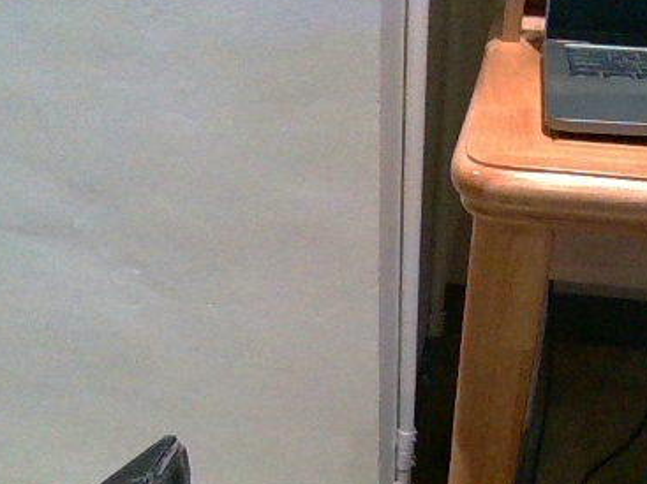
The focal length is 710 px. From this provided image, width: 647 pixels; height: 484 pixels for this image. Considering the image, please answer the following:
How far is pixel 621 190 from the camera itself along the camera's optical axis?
299 millimetres

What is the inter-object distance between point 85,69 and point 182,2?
0.381 feet

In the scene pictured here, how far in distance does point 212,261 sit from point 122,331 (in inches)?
6.07

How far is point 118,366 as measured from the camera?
83.4 centimetres

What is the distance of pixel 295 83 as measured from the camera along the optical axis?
0.640 meters

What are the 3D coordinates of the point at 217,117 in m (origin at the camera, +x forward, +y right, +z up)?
(0.669, -0.094, 0.112)

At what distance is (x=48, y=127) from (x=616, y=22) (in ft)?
1.697

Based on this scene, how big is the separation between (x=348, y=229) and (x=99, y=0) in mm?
291

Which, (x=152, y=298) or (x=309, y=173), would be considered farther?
(x=152, y=298)

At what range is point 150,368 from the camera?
0.824 meters

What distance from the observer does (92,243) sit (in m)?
0.763

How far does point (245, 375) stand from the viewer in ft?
2.614

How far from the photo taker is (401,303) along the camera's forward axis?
79.2 centimetres

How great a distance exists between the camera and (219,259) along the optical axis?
0.736 meters

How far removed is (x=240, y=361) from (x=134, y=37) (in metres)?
0.345

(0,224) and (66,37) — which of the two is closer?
(66,37)

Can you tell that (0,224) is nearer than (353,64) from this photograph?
No

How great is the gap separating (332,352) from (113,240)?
0.254 meters

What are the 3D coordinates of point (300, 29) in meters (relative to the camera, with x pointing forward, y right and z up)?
(0.620, -0.018, 0.178)

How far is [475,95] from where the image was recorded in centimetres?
44.4

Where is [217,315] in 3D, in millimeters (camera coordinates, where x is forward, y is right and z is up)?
(768, -112, -81)
